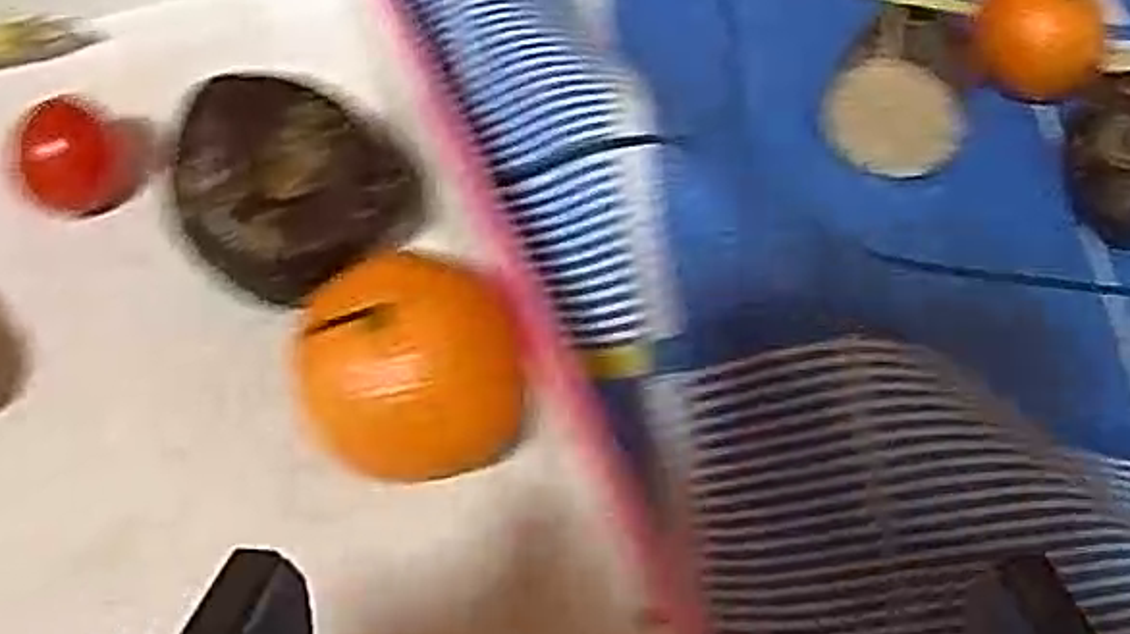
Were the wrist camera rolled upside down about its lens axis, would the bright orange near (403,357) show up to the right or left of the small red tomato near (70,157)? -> left
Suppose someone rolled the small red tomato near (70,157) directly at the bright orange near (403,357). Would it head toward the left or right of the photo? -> right
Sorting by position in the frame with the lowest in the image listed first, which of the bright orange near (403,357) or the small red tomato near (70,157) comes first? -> the bright orange
